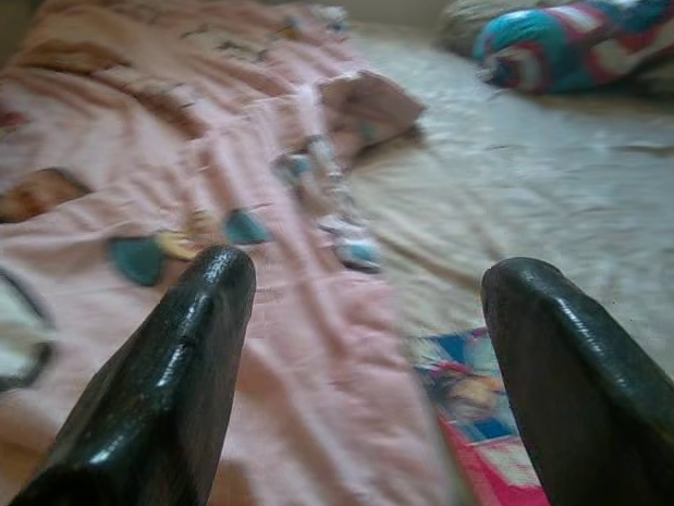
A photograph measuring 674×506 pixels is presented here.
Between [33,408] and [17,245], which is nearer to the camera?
[33,408]

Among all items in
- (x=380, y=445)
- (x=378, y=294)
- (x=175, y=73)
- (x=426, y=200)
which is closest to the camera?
(x=380, y=445)

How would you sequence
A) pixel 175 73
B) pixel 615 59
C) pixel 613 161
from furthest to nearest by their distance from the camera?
pixel 615 59 → pixel 613 161 → pixel 175 73

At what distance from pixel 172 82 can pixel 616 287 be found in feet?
2.190

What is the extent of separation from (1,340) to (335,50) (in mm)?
926

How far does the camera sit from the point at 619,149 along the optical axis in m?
0.869

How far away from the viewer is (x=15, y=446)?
20.0 centimetres

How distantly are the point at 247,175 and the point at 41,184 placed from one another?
188 millimetres

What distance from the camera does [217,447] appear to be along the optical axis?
7.9 centimetres

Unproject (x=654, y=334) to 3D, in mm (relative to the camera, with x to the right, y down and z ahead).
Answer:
(331, 85, 453)

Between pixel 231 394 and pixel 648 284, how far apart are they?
23.27 inches

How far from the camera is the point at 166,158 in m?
0.484

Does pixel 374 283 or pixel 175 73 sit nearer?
pixel 374 283

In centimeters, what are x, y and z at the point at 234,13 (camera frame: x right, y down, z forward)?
(-24.5, -57.4, 104.8)

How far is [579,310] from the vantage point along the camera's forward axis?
7.2 centimetres

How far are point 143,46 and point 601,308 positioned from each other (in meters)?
0.913

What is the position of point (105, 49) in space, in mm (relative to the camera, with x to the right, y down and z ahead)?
(-398, -350, 751)

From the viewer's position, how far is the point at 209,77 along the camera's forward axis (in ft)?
2.449

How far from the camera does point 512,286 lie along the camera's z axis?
8.9 cm

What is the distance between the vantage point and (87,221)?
1.142 ft

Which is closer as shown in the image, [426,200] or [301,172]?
[301,172]

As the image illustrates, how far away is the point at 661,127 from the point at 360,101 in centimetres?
79.2

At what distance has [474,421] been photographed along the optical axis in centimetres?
31.8
